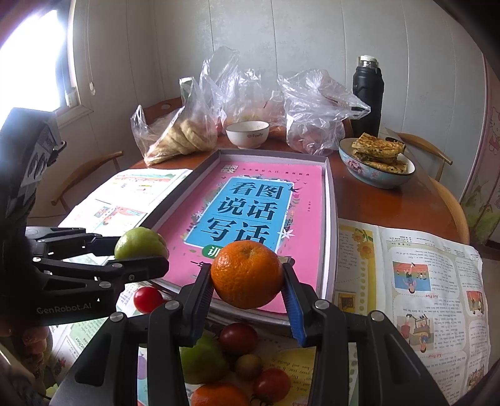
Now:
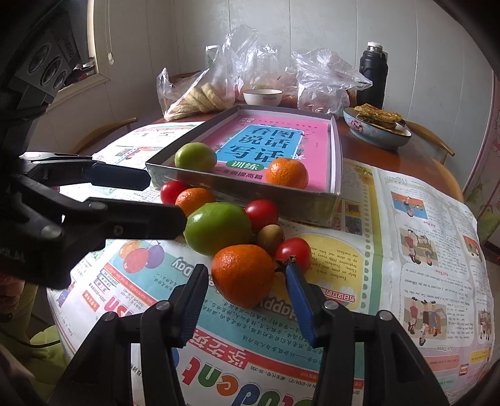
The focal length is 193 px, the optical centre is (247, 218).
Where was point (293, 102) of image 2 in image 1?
[281, 135]
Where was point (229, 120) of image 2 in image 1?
[210, 171]
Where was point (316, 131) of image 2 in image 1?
[308, 181]
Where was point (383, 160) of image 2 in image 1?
[384, 206]
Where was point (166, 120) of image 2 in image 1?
[146, 165]
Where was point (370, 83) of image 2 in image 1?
[368, 109]
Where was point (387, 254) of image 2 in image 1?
hidden
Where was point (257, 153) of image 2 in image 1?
[237, 231]
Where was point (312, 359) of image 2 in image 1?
out of view
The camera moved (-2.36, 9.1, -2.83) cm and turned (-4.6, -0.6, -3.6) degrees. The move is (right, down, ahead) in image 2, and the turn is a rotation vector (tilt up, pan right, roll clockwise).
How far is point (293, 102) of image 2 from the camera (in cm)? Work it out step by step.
Same point in image 1: (281, 135)
Lens distortion: too large to triangulate
Depth by eye ≈ 49.8 cm
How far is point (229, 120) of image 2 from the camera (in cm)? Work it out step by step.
Same point in image 1: (210, 171)
Lens distortion: too large to triangulate
Depth by eye ≈ 38.7 cm
